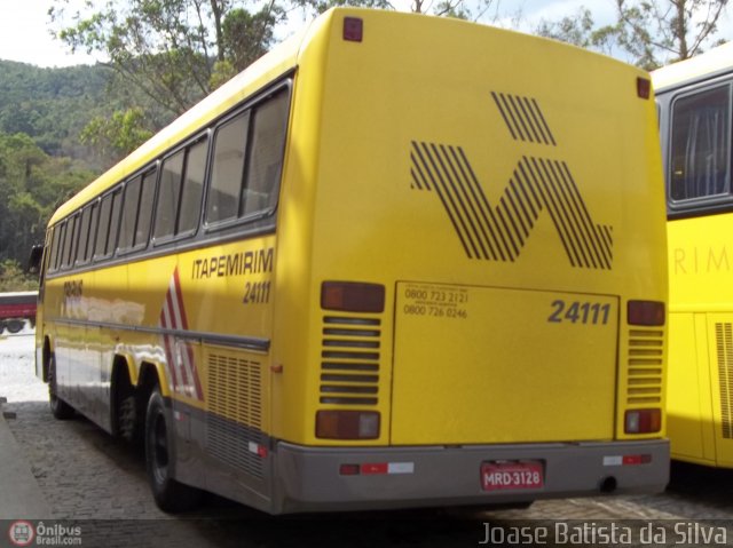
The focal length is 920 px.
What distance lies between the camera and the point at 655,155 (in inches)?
229

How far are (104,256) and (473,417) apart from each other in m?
6.04

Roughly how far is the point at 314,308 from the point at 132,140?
26565 millimetres

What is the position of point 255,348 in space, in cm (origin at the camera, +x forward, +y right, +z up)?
(521, -62, -42)

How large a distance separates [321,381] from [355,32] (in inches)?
73.4

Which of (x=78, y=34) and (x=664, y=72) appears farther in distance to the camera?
(x=78, y=34)

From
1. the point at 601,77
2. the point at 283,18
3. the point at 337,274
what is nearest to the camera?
the point at 337,274

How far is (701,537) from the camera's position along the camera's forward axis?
21.0ft

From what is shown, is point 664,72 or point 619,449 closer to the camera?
point 619,449

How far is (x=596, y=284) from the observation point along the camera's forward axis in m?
5.48

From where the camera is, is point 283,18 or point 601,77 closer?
point 601,77

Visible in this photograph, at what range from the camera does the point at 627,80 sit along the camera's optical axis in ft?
19.0

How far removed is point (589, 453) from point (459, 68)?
231 centimetres

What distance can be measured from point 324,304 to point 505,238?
1.19 m

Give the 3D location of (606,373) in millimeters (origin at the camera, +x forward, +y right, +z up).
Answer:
(5469, 1420, -590)

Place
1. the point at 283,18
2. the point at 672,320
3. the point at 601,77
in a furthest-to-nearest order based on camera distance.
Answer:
the point at 283,18
the point at 672,320
the point at 601,77

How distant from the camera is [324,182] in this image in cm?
477

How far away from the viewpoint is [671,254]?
7527 millimetres

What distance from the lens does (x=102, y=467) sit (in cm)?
923

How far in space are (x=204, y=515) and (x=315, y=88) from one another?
3.73 metres

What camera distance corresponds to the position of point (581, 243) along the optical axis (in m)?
5.45

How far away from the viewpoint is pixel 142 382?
26.0ft

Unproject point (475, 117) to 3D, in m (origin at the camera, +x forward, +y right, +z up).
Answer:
(5.23, 0.62, 0.89)
